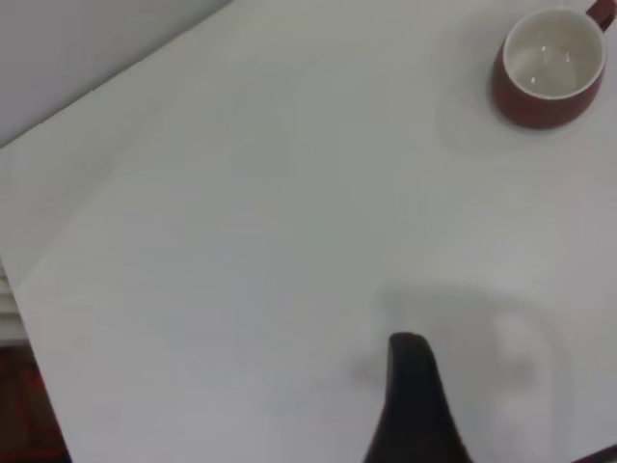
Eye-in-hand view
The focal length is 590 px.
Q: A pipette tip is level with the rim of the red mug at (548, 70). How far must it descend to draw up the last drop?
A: 56 millimetres
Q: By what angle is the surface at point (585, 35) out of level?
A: 77°
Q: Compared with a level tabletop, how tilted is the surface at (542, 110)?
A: 85°
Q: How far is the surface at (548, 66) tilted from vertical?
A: 81°
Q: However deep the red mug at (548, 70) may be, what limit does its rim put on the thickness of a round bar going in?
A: 79 millimetres
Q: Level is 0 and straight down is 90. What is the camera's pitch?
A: 74°
